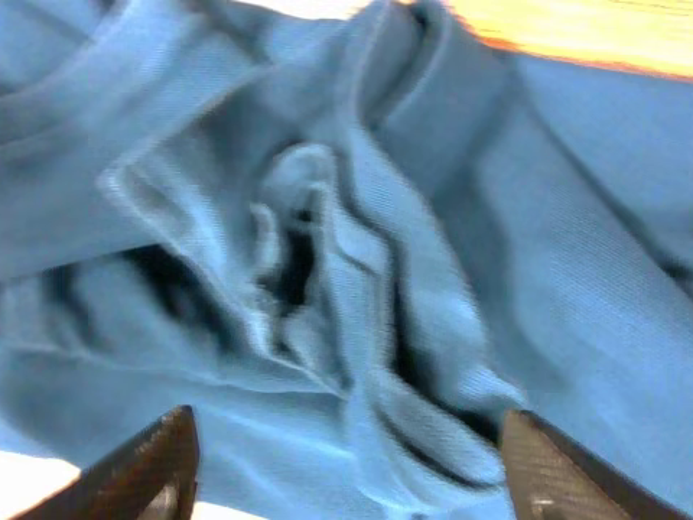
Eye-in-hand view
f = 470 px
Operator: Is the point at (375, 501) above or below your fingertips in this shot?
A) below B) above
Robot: A)
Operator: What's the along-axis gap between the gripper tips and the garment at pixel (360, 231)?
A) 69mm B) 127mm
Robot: A)
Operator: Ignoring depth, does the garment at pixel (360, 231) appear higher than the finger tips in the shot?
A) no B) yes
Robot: B)
